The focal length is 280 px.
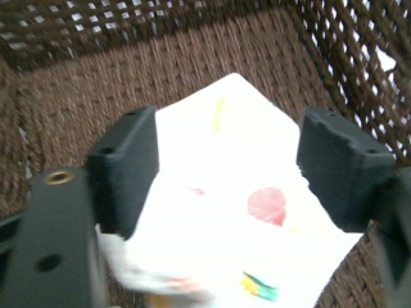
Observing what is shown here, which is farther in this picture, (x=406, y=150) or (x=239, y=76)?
(x=239, y=76)

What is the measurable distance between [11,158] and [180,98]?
12.5 cm

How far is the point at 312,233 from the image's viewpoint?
195 millimetres

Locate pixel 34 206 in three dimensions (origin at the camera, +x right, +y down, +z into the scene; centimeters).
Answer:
(-4.1, 1.2, 6.6)

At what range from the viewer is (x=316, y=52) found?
0.808 ft

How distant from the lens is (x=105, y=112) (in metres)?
0.22

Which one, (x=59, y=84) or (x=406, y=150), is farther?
(x=59, y=84)

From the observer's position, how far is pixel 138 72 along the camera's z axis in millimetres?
229

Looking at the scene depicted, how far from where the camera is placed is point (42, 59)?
0.23m

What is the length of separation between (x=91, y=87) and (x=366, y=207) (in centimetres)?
20.8

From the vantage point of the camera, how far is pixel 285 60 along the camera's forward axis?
24.5cm

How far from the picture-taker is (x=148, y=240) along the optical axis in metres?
0.18

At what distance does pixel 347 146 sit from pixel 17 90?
0.23 m

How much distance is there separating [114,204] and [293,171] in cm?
15.8

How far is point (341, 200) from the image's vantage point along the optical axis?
0.09m

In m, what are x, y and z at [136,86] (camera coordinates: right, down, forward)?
(-0.055, -0.054, 0.225)
